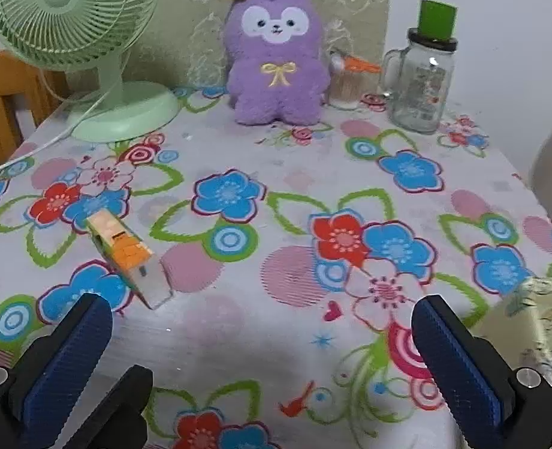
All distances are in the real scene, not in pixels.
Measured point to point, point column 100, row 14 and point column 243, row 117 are 231 mm apart.
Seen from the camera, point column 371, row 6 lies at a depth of 501 mm.
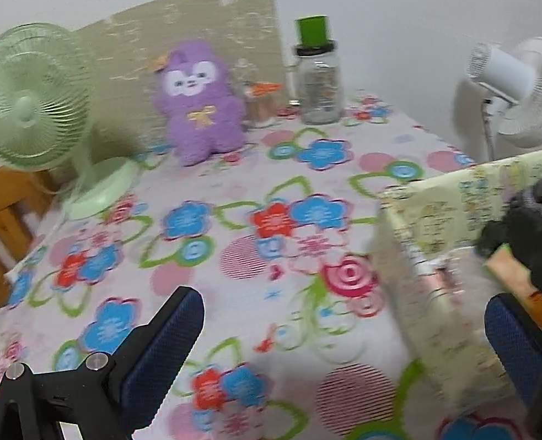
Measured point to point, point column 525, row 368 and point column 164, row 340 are 100 mm apart.
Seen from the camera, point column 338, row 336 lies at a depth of 268 mm.
